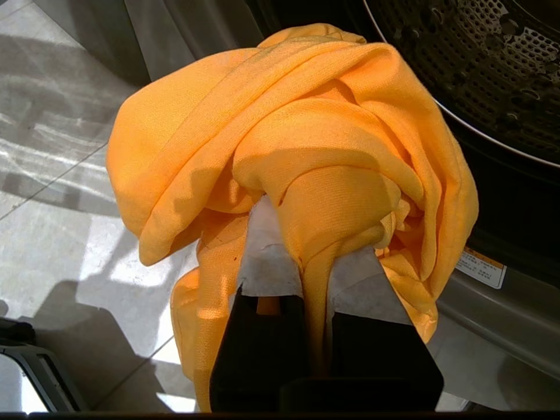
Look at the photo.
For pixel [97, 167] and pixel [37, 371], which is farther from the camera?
Pixel [97, 167] is farther.
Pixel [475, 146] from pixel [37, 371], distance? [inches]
18.8 in
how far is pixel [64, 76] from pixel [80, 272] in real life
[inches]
About 14.7 in, straight-line.
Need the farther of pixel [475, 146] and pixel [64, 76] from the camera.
Pixel [64, 76], by depth.
